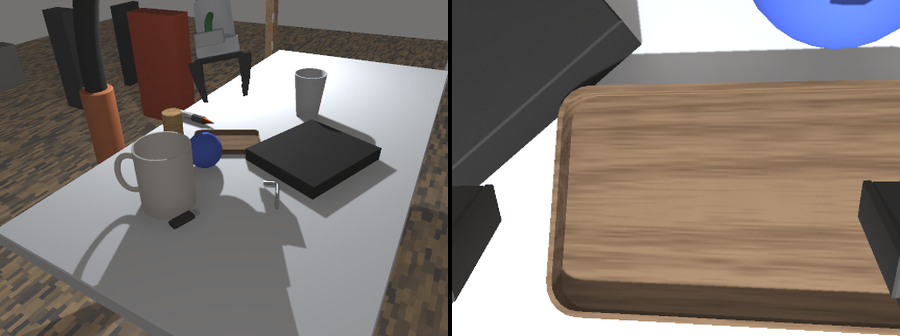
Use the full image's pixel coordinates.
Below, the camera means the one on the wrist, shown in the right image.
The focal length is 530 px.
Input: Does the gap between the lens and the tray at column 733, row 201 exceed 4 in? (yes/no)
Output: yes
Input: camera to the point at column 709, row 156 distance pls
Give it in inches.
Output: 7.9
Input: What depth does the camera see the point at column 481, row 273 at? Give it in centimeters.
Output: 21.8
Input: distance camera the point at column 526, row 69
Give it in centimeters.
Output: 19.6
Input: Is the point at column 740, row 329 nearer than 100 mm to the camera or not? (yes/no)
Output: no
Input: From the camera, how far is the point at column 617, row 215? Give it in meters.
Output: 0.205
